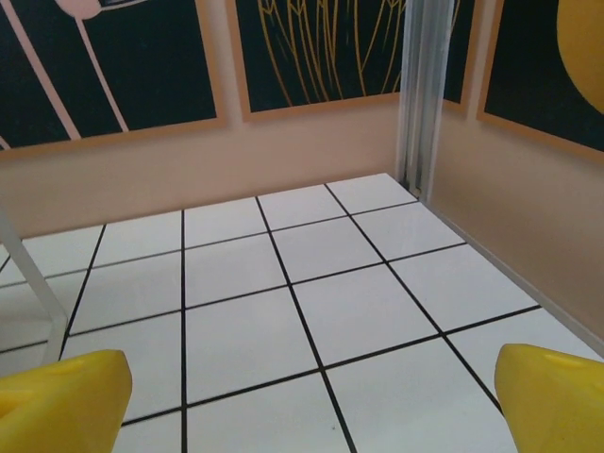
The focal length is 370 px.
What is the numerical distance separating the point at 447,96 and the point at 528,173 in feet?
0.529

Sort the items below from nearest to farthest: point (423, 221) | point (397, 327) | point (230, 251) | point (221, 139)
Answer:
point (397, 327) → point (230, 251) → point (423, 221) → point (221, 139)

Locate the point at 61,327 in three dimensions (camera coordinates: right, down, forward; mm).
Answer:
(-213, 86, 327)

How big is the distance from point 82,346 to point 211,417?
0.458ft

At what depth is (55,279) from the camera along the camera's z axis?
1.274ft

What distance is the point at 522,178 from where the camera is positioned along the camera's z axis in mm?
378

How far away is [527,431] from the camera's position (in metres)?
0.080

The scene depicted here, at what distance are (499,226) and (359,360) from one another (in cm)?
25.5

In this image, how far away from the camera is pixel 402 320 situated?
310mm

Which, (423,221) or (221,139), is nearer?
(423,221)

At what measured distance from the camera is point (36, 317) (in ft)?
1.123

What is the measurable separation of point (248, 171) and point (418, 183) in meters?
0.248

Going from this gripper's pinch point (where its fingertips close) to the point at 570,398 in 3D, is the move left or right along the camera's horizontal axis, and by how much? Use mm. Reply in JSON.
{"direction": "right", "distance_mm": 46}

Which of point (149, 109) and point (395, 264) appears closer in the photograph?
point (395, 264)

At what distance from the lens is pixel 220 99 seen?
0.455 meters

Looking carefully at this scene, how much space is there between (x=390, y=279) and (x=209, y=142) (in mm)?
285

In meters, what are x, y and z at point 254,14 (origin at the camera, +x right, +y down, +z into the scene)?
(-0.054, -0.244, 0.419)

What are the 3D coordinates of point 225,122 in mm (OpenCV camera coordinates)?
(-97, -136, 469)

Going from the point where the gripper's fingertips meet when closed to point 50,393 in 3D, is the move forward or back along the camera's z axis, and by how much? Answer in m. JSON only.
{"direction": "back", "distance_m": 0.024}

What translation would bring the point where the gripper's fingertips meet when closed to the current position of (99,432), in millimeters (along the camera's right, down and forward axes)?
(-47, 10, -12)

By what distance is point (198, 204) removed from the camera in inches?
20.23

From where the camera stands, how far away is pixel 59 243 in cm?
44.8

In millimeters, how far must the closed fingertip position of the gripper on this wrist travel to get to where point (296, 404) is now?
180

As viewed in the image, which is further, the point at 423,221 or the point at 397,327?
the point at 423,221

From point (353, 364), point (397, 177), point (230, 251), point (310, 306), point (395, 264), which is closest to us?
point (353, 364)

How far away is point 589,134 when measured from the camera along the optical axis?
0.314 m

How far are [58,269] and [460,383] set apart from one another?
40.7 cm
